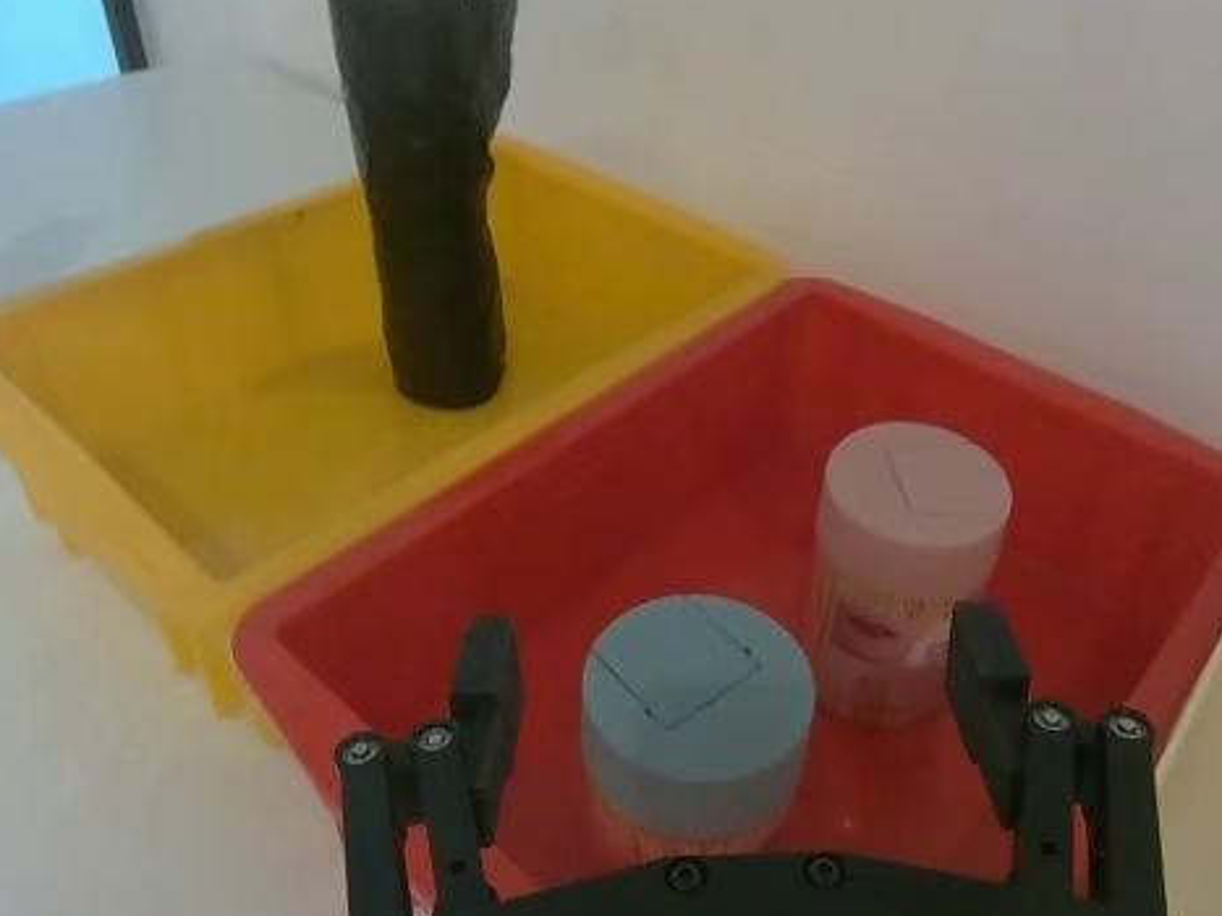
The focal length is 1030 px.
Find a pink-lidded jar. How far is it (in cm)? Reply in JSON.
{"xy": [914, 501], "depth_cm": 26.4}
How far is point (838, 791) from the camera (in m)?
0.286
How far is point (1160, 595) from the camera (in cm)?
31.5
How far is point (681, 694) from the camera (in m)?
0.211
